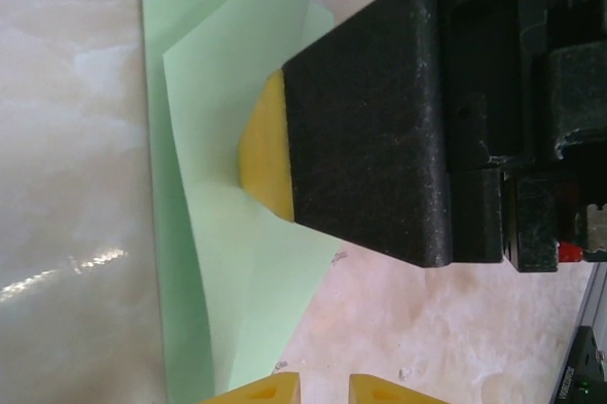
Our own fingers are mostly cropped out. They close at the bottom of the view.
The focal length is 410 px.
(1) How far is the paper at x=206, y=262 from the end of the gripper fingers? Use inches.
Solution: ~2.3 inches
